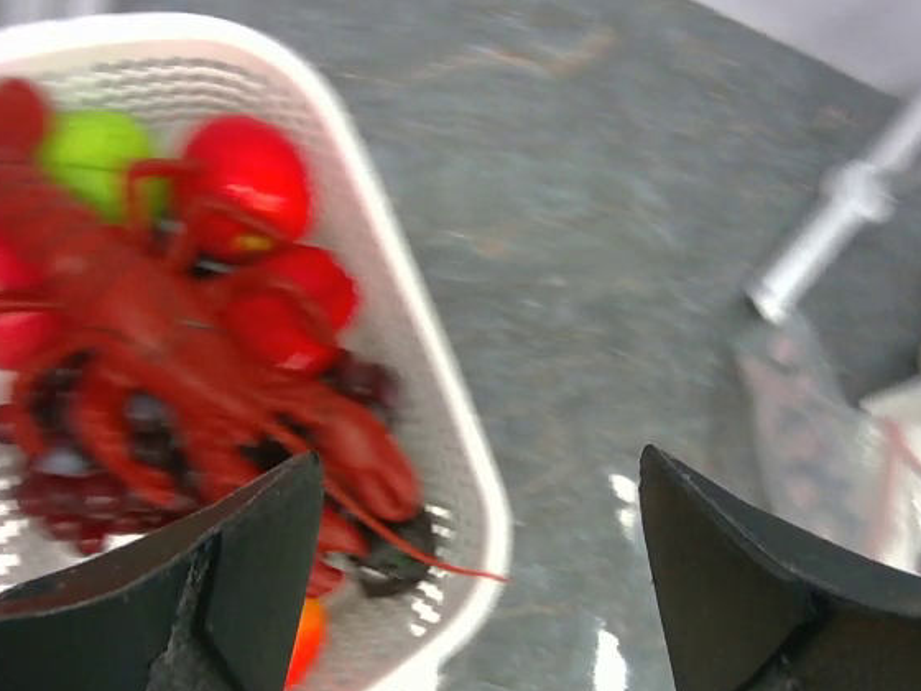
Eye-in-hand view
Query: Is the red toy lobster located at the right of the gripper, in this picture? Reply YES or NO.
Result: NO
